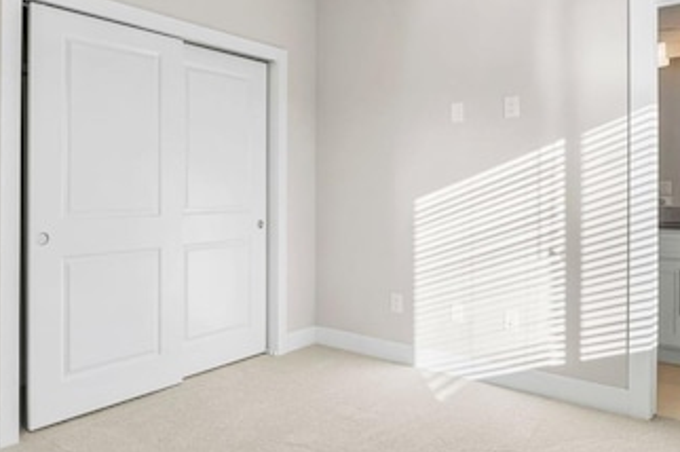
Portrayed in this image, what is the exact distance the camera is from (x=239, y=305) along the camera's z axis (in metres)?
4.00

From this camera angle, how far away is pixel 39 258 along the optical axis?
2687mm

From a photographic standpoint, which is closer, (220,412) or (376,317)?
(220,412)

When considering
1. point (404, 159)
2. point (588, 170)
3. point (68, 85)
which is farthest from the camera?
point (404, 159)

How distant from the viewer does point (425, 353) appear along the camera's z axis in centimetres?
405

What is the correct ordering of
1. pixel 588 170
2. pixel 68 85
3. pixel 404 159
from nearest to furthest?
1. pixel 68 85
2. pixel 588 170
3. pixel 404 159

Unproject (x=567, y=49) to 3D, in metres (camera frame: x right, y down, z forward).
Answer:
(1.17, -0.95, 3.45)

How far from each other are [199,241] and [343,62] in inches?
65.4

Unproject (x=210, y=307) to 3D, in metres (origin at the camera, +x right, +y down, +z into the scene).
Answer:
(-0.83, 0.51, 3.77)

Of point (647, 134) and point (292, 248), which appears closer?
point (647, 134)

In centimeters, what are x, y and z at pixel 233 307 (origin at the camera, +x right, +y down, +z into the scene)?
(-72, 53, 395)

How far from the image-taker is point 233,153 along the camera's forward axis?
3.88 m

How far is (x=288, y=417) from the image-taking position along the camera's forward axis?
3093 mm

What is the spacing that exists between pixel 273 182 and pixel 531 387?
6.51 feet

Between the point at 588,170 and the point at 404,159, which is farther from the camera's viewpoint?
the point at 404,159

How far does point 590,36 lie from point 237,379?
106 inches

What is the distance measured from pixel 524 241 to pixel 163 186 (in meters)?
2.06

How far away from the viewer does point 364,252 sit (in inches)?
169

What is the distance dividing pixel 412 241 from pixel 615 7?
1.70 m

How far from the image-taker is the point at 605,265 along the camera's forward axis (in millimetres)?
3403

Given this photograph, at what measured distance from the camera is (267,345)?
4234 mm

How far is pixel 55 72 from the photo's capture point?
269 cm

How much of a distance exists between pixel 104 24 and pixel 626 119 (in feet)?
8.74
